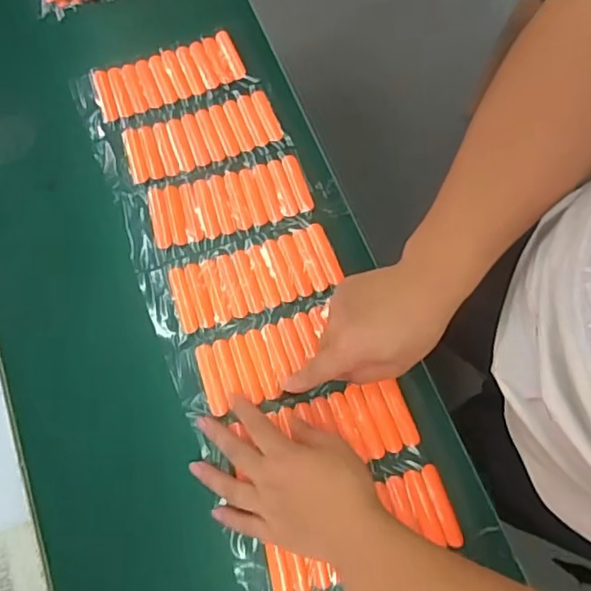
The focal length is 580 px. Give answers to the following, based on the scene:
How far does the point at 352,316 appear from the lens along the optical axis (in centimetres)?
42.1

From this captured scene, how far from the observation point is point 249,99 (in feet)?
1.940

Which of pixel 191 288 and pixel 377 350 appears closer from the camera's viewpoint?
pixel 377 350

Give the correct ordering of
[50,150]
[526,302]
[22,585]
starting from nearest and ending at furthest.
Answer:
[526,302]
[22,585]
[50,150]

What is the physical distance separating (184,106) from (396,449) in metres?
0.393

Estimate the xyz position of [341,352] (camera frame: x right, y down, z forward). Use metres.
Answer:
(0.032, 0.040, 0.422)

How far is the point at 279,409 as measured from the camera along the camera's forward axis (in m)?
0.497

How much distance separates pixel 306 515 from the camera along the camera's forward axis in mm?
397

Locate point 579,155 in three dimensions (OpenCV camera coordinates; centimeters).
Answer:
(16.6, -8.3, 34.6)

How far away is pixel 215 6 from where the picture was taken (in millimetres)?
626

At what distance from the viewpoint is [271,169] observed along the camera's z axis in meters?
0.565

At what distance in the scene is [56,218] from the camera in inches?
21.61

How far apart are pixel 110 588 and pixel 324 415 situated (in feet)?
0.727

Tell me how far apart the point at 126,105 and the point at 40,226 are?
0.154 m

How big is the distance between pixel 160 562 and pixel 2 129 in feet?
1.480

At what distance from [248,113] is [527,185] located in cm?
31.7

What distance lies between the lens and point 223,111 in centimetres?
58.1

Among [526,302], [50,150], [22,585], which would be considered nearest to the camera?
[526,302]

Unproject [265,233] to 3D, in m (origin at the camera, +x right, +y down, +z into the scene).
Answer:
(-0.031, -0.060, 0.545)

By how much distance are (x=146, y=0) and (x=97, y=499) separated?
52.4 cm

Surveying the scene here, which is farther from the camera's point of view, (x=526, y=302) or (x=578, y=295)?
(x=526, y=302)

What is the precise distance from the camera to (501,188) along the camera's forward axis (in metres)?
0.369

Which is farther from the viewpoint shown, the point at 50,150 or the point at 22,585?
the point at 50,150
